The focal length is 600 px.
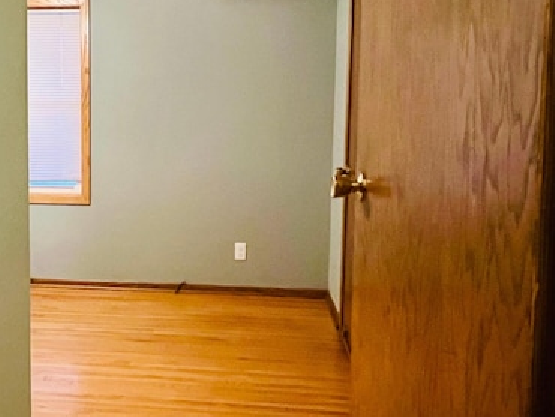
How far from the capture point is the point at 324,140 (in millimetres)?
4023

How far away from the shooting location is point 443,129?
0.83 metres

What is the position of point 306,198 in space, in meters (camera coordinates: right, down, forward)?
(0.19, -0.07, 4.07)

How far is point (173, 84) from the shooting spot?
401 centimetres

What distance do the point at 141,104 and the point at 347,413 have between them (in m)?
2.58

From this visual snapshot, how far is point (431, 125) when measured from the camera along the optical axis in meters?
0.88

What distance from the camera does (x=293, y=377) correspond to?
104 inches

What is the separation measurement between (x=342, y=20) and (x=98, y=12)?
165 centimetres

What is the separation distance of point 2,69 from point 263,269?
10.2 feet

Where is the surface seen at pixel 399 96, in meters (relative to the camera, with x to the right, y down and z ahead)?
(0.21, -0.19, 1.04)

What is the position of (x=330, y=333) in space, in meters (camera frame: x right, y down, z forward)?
(0.28, 0.68, 3.30)

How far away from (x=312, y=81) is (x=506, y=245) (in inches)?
136

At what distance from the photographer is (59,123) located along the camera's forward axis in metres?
4.09

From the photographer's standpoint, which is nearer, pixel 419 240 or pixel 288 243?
pixel 419 240

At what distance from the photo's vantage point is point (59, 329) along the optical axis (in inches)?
126

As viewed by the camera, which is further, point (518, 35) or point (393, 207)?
point (393, 207)

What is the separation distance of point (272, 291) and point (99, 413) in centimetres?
202

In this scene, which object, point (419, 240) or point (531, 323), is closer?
point (531, 323)

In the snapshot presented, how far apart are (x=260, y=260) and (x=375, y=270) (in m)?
2.93

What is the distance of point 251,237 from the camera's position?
409 centimetres

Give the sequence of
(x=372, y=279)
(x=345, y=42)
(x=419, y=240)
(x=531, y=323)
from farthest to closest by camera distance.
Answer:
(x=345, y=42) > (x=372, y=279) > (x=419, y=240) > (x=531, y=323)

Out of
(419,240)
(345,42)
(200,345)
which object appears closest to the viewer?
(419,240)

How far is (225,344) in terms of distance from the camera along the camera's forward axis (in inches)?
120
